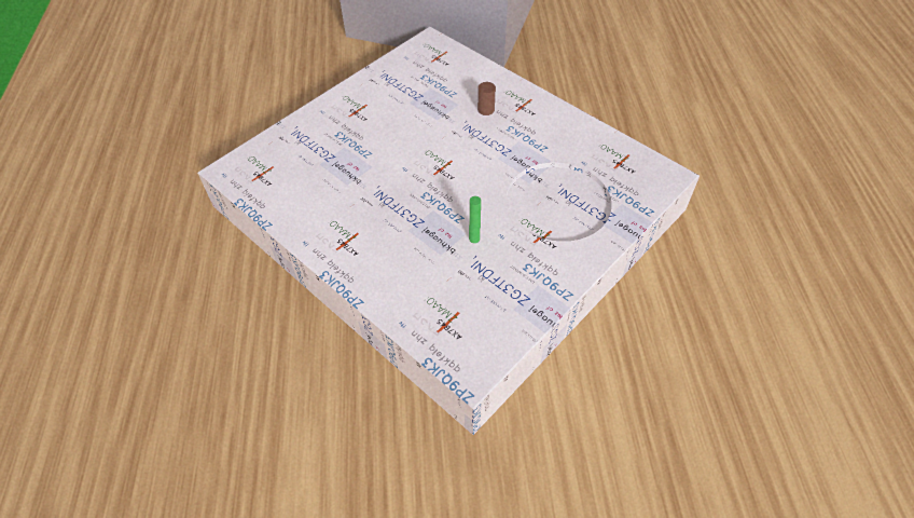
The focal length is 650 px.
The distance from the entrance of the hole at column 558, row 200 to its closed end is 0.003 metres.
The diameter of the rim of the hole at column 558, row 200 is 0.046 metres.
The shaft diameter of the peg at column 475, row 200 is 0.005 metres.
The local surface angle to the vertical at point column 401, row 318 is 90 deg.
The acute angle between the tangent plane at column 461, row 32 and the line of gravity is 0 deg.
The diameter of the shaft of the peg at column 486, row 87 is 0.008 metres.
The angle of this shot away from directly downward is 37 deg.
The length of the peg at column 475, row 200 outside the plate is 0.024 metres.
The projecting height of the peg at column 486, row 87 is 0.014 metres.
